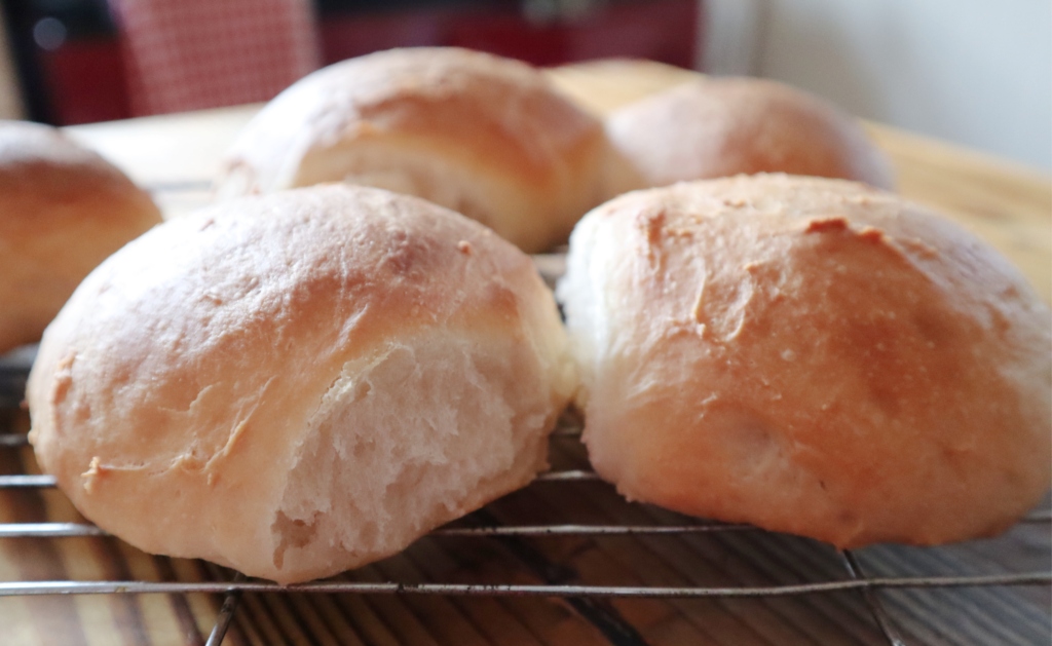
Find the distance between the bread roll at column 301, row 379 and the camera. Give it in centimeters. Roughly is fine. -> Maybe 19 cm.
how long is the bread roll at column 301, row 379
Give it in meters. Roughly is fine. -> around 0.10 m
